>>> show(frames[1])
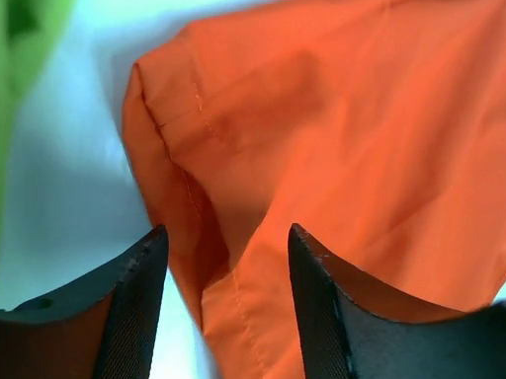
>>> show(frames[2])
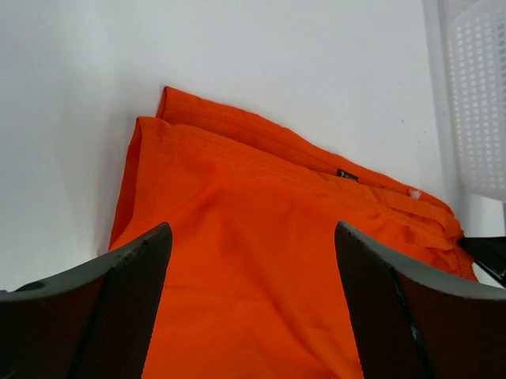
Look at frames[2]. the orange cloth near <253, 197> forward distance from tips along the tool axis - 8.8 centimeters
